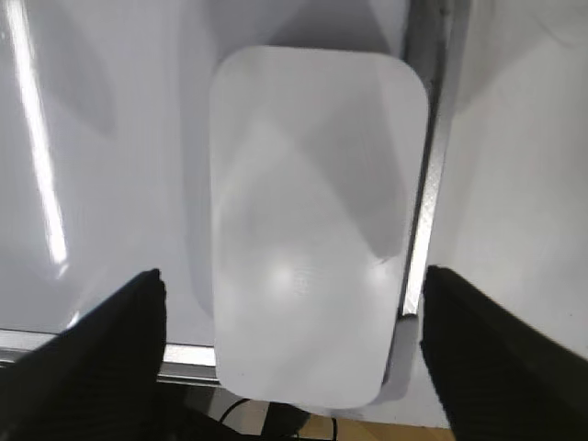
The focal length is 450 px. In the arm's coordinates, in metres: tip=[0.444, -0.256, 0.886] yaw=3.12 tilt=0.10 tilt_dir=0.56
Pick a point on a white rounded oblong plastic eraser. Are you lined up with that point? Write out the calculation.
White rounded oblong plastic eraser: pixel (317, 130)
Spot straight below the gripper: (296, 253)
Gap right in the picture ≈ 0.005 m
Gap up in the picture ≈ 0.038 m
Picture right, in the arm's axes = (cos(yaw), sin(yaw)) = (cos(3.12), sin(3.12)) = (-1.000, 0.022)
Picture up, in the arm's axes = (-sin(yaw), cos(yaw)) = (-0.022, -1.000)
Move = gap right × picture right + gap up × picture up = 0.005 × (-1.000, 0.022) + 0.038 × (-0.022, -1.000) = (-0.006, -0.038) m
Goal = tip + move = (0.444, -0.256) + (-0.006, -0.038) = (0.438, -0.294) m
Length of the move = √((-0.006)² + (-0.038)²) = 0.038 m
Lined up (within 0.02 m)? 0.038 ≥ 0.02, so no
